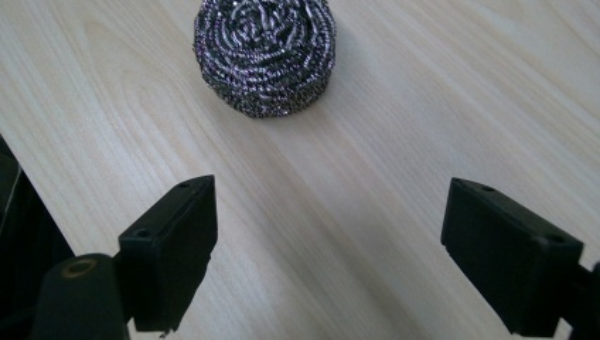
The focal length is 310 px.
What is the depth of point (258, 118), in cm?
14.9
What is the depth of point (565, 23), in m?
0.143
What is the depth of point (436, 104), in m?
0.143
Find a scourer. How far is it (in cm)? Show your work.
Location: (265, 54)
Opposite edges: (197, 59), (334, 59)
Size in the image = 334 - 197 = 137 px
Real size ≈ 5.4 cm
Distance = focal length * real size / size in the image = 310 * 5.4 / 137 = 12.2 cm
